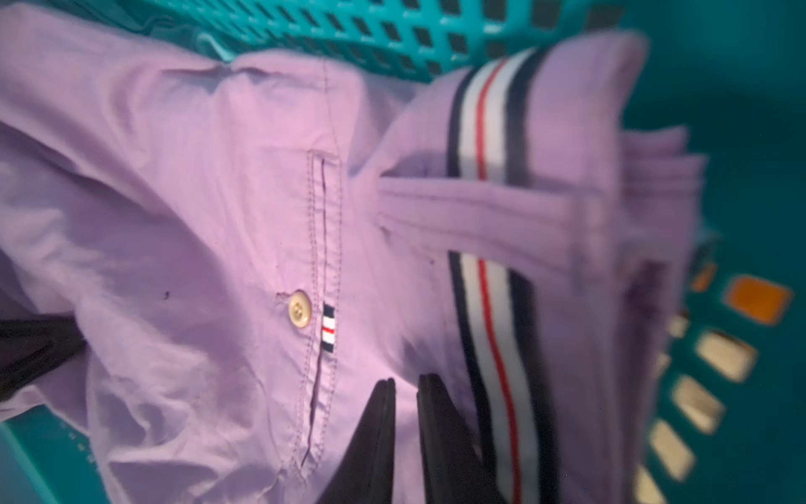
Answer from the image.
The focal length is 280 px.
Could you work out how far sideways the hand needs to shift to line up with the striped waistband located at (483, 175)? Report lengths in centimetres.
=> Should be 1.8 centimetres right.
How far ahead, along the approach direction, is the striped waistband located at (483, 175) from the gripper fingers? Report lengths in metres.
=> The striped waistband located at (483, 175): 0.016 metres.
